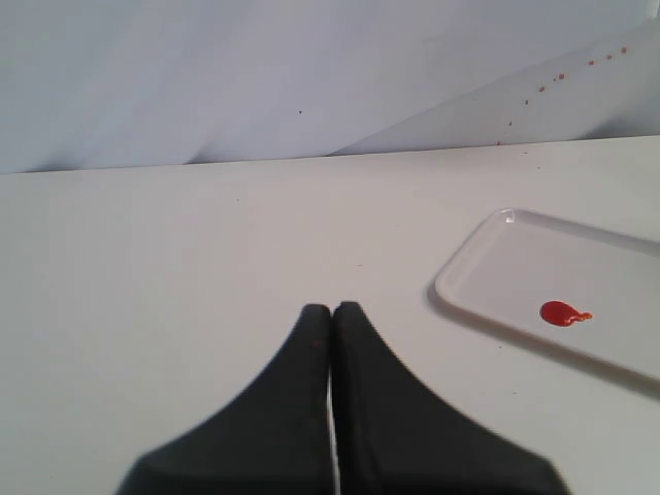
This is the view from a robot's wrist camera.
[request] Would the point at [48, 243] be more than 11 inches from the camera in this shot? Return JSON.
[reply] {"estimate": true}
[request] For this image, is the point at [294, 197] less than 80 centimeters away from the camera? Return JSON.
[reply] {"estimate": true}
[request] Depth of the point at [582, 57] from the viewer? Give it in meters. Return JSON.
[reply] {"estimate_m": 0.671}
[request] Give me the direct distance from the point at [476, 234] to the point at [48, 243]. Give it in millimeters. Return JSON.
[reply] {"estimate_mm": 439}
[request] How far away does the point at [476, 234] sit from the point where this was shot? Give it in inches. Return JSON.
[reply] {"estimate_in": 20.0}
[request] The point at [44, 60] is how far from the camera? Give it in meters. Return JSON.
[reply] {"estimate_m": 0.601}
